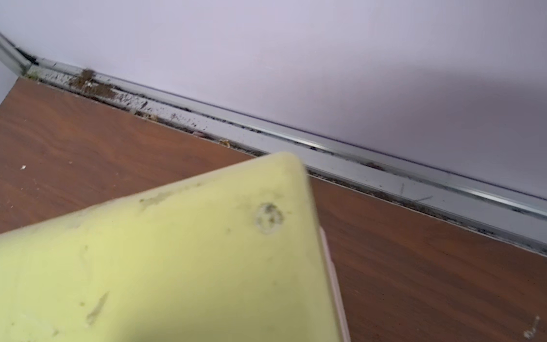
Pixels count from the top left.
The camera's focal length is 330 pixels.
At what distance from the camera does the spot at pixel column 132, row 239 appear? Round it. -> 4 inches
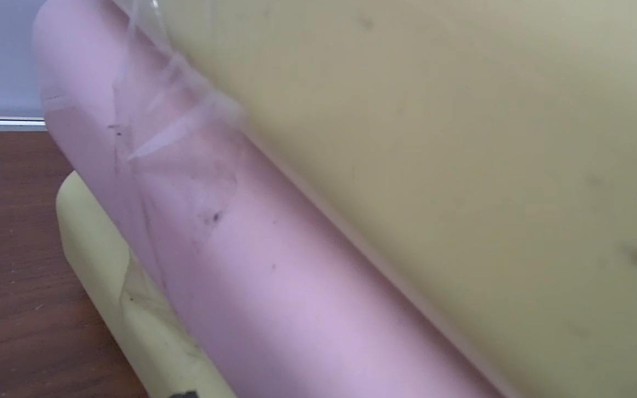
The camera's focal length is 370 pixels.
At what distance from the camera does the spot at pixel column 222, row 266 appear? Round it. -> 4 inches
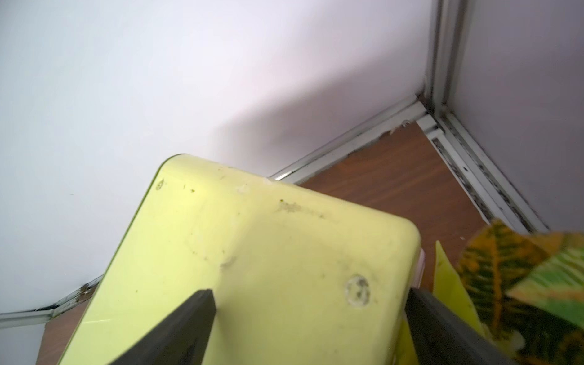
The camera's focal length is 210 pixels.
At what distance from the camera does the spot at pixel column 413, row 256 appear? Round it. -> 3 inches
